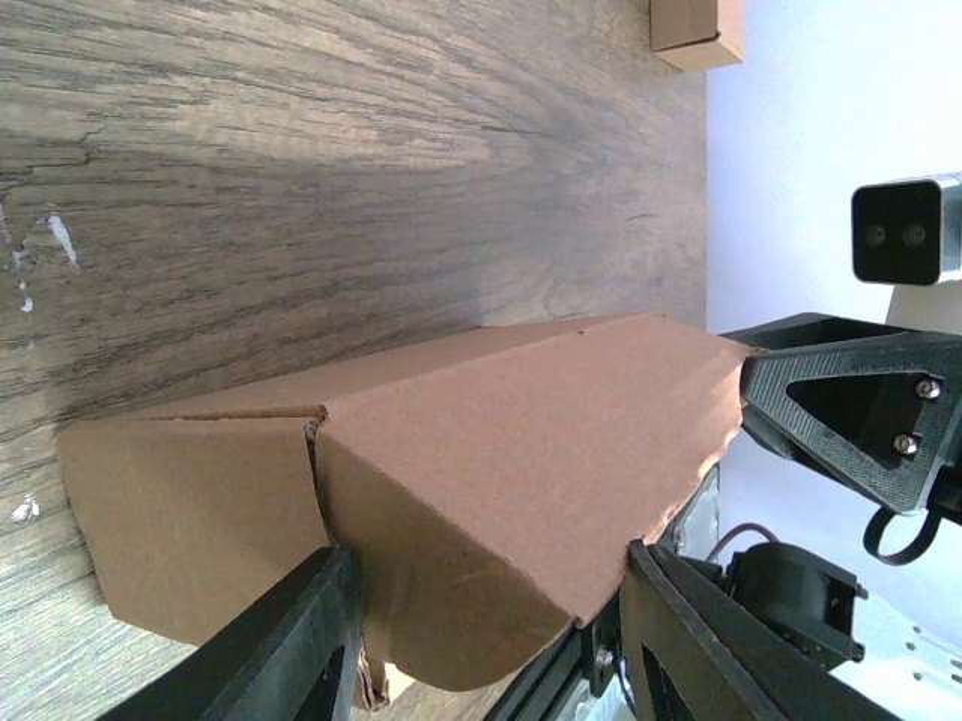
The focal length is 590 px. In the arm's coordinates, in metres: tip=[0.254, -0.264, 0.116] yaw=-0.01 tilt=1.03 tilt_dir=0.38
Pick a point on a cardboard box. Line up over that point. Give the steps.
Cardboard box: pixel (489, 464)
Where the gripper would land: (140, 474)
Error right in the image ≈ 0.004 m
Error up in the image ≈ 0.018 m
Image right, in the arm's axes = (cos(yaw), sin(yaw)) = (cos(-0.01), sin(-0.01)) = (1.000, -0.010)
Image up, in the arm's axes = (-sin(yaw), cos(yaw)) = (0.010, 1.000)
Move = error right × image right + error up × image up = 0.004 × (1.000, -0.010) + 0.018 × (0.010, 1.000) = (0.004, 0.018) m
New position = tip + move = (0.254, -0.264) + (0.004, 0.018) = (0.258, -0.246) m
Distance to move = √(0.004² + 0.018²) = 0.018 m
Lined up to begin with (within 0.02 m)? 0.018 < 0.02, so yes
